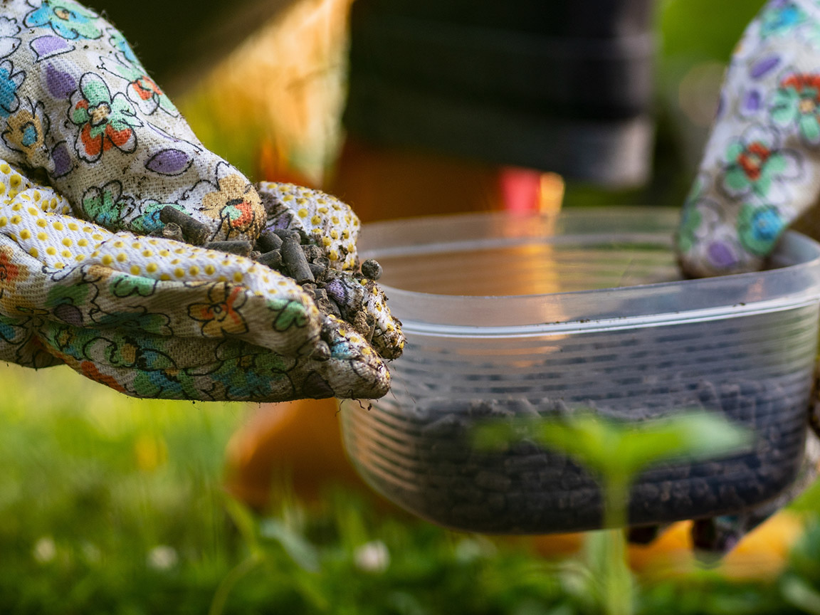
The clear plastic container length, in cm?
Approx. 14.5 centimeters
